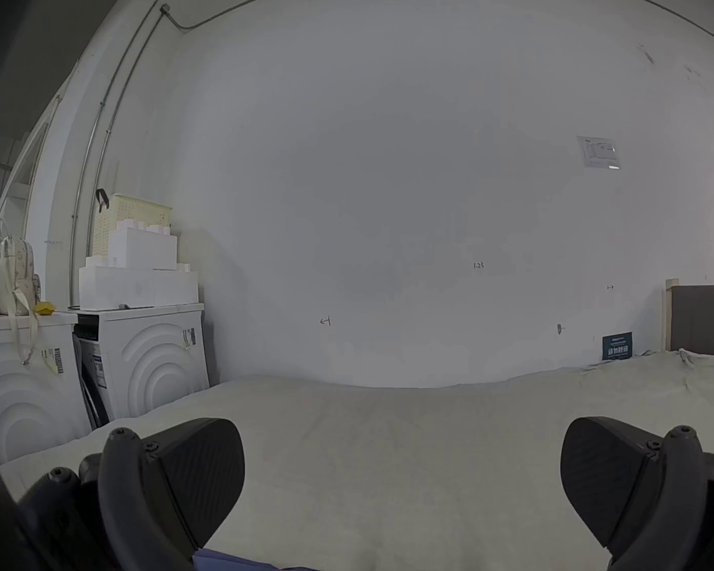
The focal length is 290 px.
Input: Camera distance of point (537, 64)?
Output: 38.6 inches
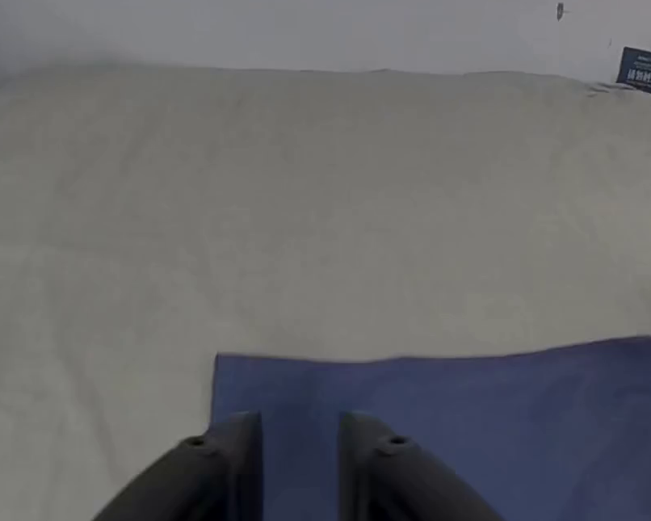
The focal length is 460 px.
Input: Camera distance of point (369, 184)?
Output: 22.9 inches
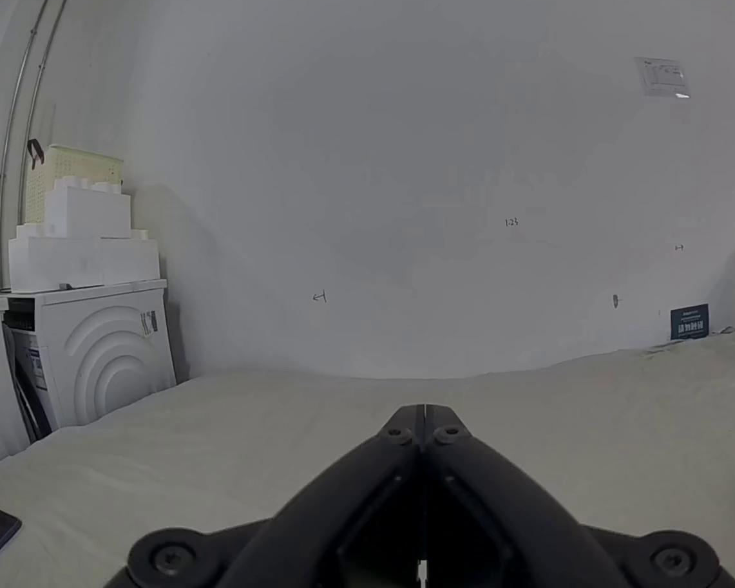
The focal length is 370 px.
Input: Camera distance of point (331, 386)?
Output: 43.6 inches
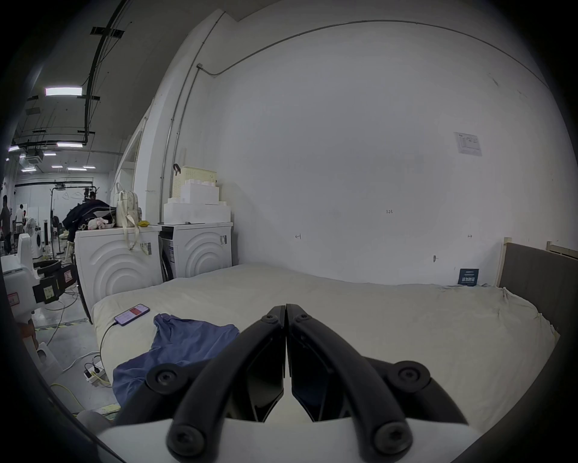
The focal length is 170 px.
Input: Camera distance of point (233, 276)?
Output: 41.4 inches
